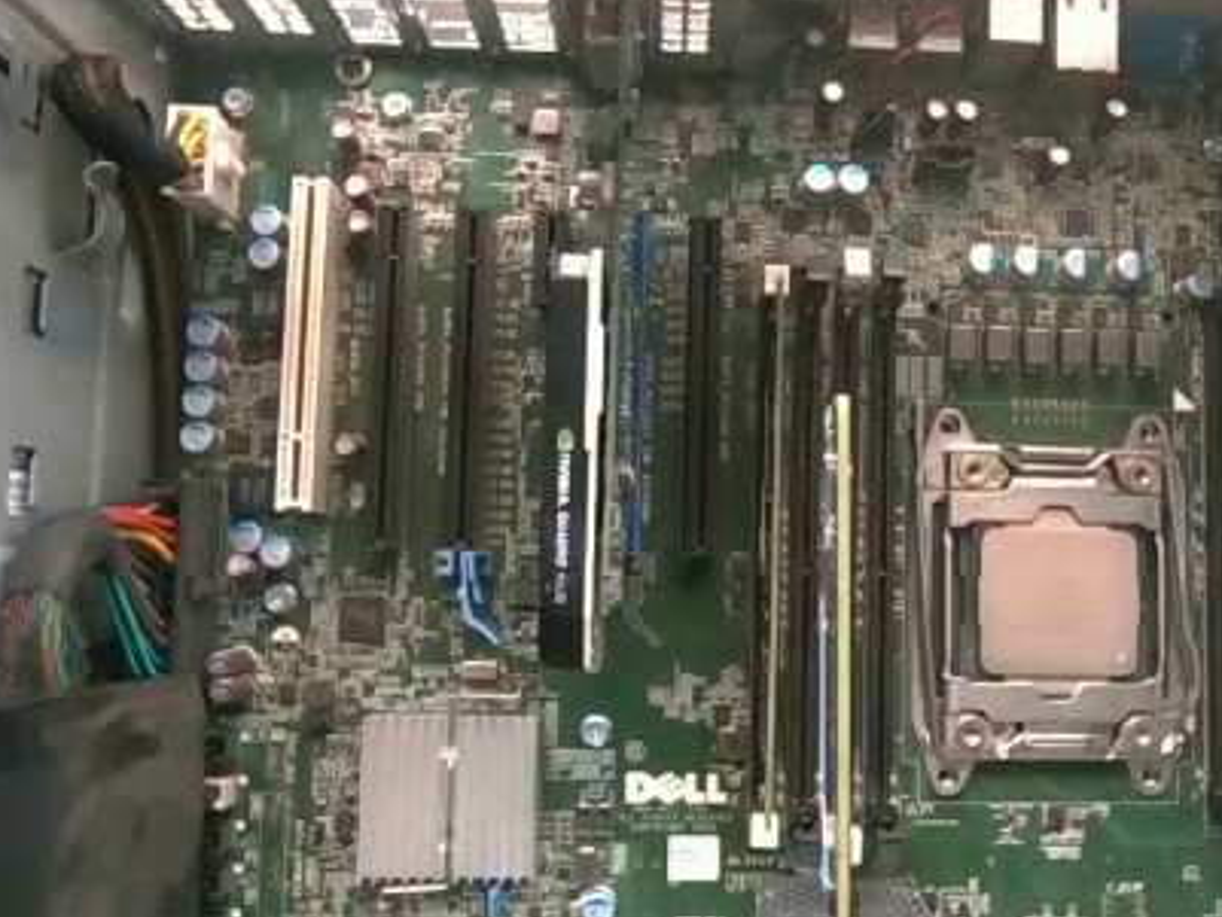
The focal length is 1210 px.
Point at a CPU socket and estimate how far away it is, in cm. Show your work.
Location: (1052, 653)
Opposite edges: (1054, 449), (1054, 763)
Apparent size = 763 - 449 = 314 px
True size: about 8.4 cm
Distance = focal length * true size / apparent size = 1210 * 8.4 / 314 = 32.4 cm
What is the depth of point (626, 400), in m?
0.286
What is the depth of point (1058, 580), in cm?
32.1
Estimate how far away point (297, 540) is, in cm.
31.4
